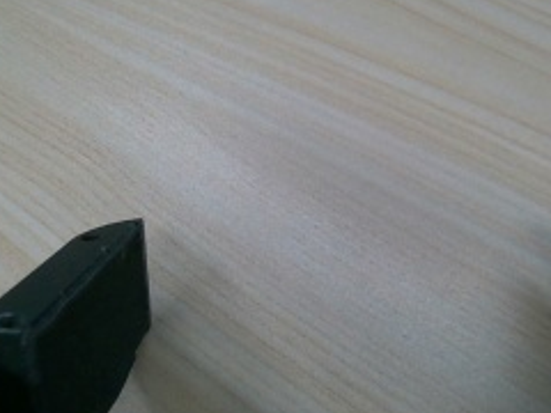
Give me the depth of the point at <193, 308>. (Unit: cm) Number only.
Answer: 10.4
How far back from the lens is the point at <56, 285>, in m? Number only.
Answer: 0.066
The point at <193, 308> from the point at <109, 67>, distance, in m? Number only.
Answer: 0.073
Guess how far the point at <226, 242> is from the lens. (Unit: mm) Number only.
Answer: 111
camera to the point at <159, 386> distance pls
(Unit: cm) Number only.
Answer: 9.7
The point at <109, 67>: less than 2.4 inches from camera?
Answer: No.
